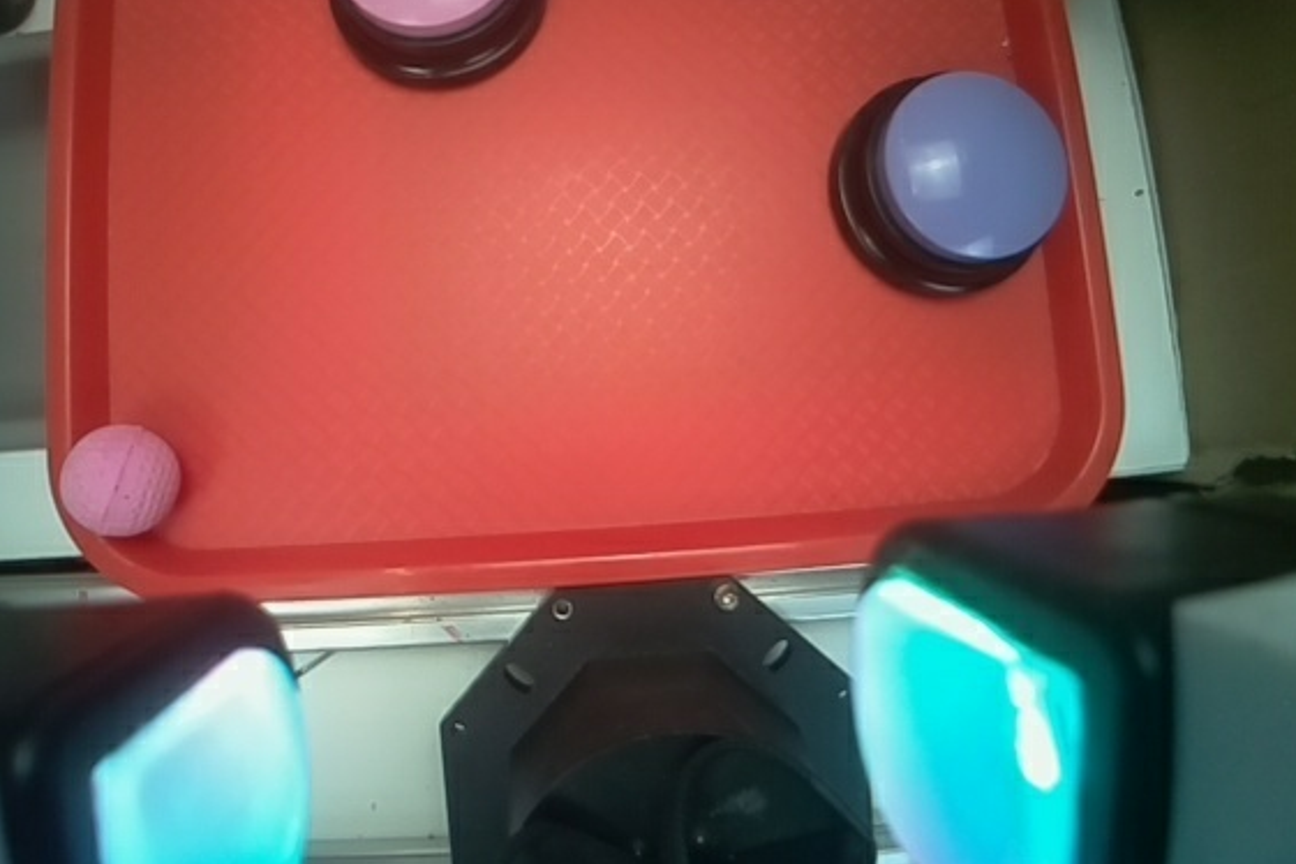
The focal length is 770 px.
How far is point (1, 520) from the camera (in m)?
0.32
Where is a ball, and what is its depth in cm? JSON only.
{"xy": [121, 479], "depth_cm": 28.2}
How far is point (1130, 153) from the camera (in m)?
0.33
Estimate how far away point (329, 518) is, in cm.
30.8
